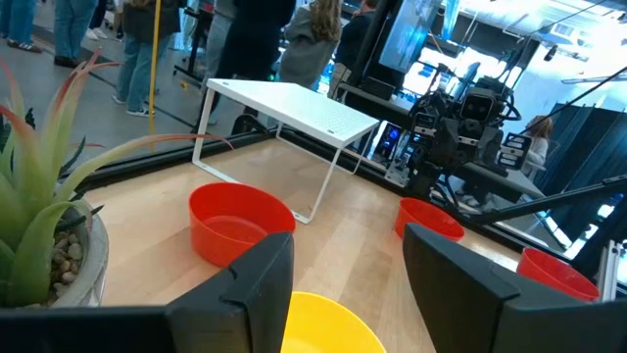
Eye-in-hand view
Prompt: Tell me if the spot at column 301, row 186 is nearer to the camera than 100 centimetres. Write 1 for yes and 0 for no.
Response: 1

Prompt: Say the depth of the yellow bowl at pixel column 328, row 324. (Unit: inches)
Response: Around 10.4 inches.

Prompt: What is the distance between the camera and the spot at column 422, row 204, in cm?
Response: That's 62.2 centimetres.

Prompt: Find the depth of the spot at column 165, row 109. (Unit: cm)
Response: That's 278.1 centimetres.

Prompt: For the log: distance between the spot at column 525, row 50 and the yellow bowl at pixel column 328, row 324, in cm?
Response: My estimate is 428.4 centimetres.

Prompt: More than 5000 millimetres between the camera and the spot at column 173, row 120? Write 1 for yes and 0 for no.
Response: 0

